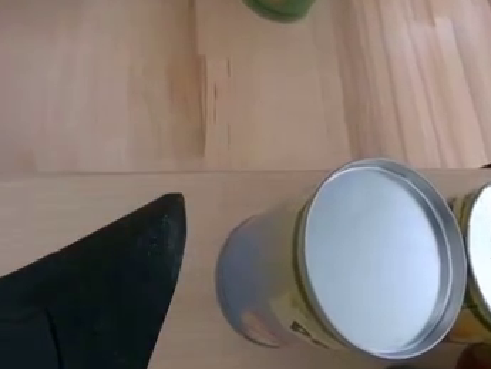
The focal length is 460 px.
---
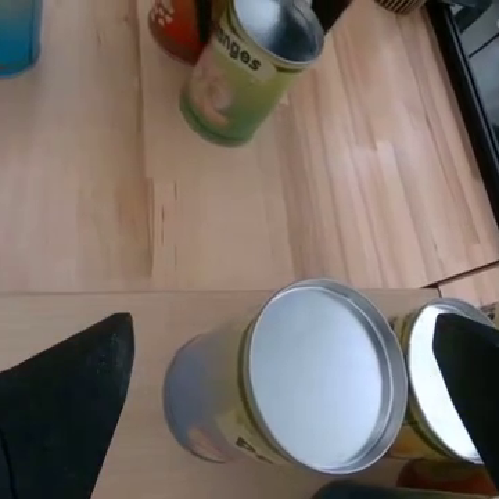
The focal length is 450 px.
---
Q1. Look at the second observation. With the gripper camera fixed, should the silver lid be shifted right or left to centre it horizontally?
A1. left

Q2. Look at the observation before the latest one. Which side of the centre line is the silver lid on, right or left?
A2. right

